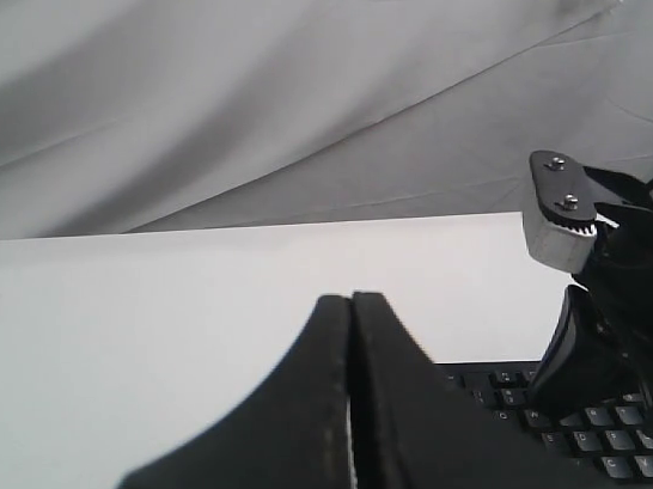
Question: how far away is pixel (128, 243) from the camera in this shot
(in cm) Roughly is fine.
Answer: 48

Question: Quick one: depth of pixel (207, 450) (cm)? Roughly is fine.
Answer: 6

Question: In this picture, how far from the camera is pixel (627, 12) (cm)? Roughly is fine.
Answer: 63

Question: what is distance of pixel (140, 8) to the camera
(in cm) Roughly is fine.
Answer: 65

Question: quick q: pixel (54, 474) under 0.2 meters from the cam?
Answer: no

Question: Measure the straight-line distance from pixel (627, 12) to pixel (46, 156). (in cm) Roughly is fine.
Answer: 71

